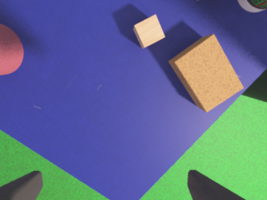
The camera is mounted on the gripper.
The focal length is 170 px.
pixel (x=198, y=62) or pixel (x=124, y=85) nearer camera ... pixel (x=198, y=62)
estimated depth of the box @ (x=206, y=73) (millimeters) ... 226
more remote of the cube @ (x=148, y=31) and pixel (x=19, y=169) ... pixel (x=19, y=169)
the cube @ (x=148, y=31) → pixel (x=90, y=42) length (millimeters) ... 84
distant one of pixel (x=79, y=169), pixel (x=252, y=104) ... pixel (x=252, y=104)
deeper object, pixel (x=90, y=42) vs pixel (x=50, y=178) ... pixel (x=50, y=178)
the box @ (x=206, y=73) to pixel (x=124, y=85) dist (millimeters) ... 114
